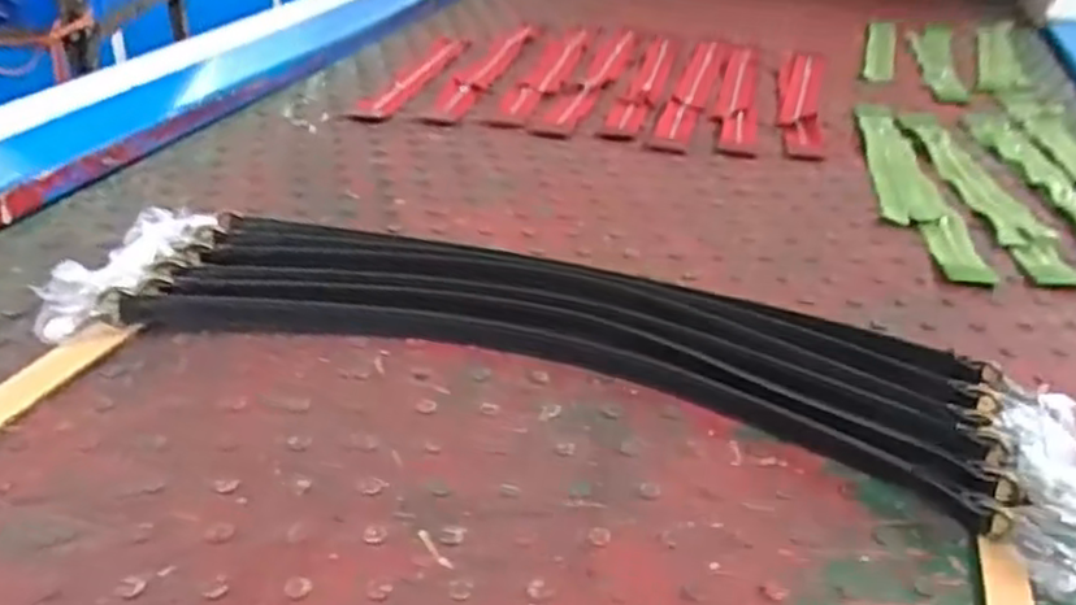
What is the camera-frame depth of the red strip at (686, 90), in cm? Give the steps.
Edge pixels: (714, 41), (664, 150)
Physical size across the view ≈ 12.3 cm
Apparent size = √((714 − 664)² + (150 − 41)²) = 120 px
Focal length ≈ 900 px
Distance from the camera = focal length × physical size / apparent size = 900 × 12.3 / 120 = 92.2 cm
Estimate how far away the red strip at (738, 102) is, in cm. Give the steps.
Edge pixels: (736, 47), (733, 155)
Physical size across the view ≈ 11.0 cm
Apparent size = √((736 − 733)² + (155 − 47)²) = 108 px
Distance from the camera = focal length × physical size / apparent size = 900 × 11.0 / 108 = 91.7 cm
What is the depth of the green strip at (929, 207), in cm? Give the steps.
Edge pixels: (857, 105), (979, 285)
Physical size across the view ≈ 18.0 cm
Apparent size = √((979 − 857)² + (285 − 105)²) = 217 px
Distance from the camera = focal length × physical size / apparent size = 900 × 18.0 / 217 = 74.7 cm
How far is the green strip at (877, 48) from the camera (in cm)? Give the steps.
Edge pixels: (881, 21), (877, 82)
Physical size across the view ≈ 7.5 cm
Apparent size = √((881 − 877)² + (82 − 21)²) = 61 px
Distance from the camera = focal length × physical size / apparent size = 900 × 7.5 / 61 = 110.7 cm
